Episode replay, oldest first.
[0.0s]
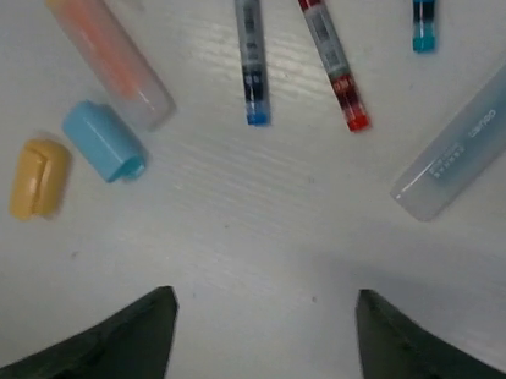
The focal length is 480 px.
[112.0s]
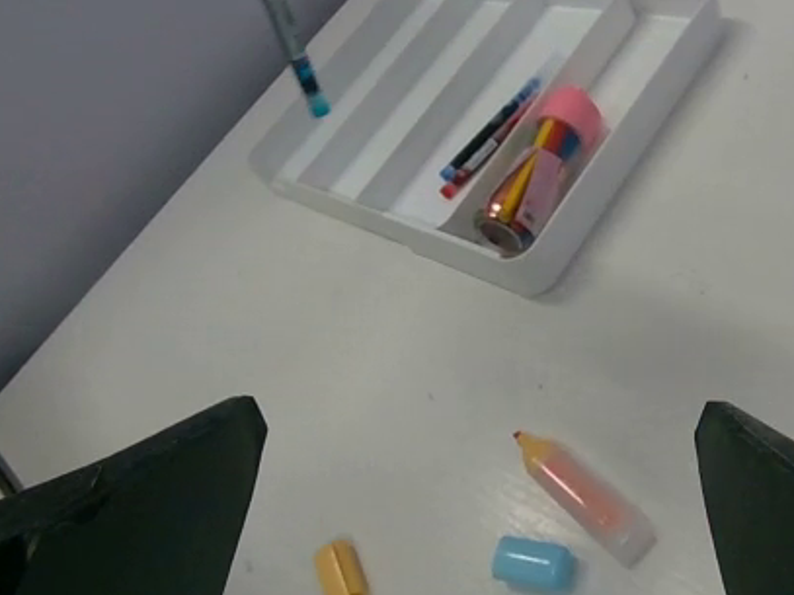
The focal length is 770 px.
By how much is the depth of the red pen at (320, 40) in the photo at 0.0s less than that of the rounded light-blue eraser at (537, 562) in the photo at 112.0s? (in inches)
7.3

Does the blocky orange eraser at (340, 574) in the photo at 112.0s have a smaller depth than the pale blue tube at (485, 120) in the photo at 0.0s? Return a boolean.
False

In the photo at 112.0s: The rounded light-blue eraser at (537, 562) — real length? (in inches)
1.7

